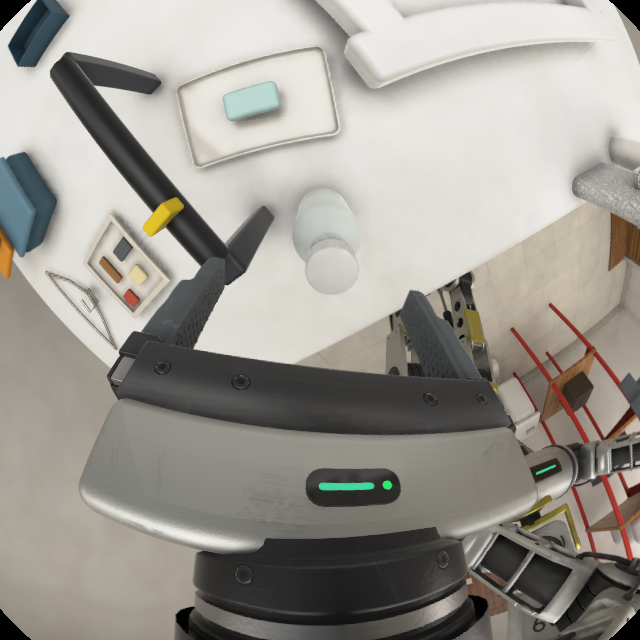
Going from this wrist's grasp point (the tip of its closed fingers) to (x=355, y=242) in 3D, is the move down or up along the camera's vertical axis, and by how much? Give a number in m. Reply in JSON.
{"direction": "up", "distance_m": 0.043}

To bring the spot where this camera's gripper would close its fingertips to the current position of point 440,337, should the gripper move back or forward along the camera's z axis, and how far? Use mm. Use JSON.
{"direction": "back", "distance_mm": 35}

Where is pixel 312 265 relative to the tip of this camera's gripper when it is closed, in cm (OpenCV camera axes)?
(-0.4, -1.4, 0.6)

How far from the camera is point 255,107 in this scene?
0.201 m

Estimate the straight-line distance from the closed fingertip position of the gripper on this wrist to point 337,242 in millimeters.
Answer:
33

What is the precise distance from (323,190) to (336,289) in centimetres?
16.0

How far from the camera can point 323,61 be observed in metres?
0.187

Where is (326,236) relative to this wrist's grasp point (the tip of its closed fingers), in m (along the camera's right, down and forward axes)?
(0.006, -0.040, 0.025)

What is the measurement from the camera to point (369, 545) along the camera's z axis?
30mm

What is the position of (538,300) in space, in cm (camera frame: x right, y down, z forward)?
(162.6, -14.5, 145.1)

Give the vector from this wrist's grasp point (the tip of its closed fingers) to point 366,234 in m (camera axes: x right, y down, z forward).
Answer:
(0.062, -0.093, 0.173)

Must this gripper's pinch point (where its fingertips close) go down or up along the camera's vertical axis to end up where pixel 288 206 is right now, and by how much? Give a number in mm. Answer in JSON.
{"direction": "up", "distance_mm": 122}

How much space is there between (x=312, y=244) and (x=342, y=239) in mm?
26

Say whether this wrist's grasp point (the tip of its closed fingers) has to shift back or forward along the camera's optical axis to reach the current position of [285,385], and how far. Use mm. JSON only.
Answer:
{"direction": "back", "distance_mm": 91}

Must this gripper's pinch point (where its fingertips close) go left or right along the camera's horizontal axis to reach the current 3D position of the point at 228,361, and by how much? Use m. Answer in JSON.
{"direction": "left", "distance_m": 0.022}

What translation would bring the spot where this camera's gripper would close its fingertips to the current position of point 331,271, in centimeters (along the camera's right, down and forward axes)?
(0.8, -1.1, 0.9)

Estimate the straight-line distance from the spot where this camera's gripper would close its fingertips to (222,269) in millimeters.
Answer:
56

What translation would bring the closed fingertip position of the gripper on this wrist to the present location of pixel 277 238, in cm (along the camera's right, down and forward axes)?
(-5.5, -8.7, 17.4)

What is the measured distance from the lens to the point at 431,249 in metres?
0.337
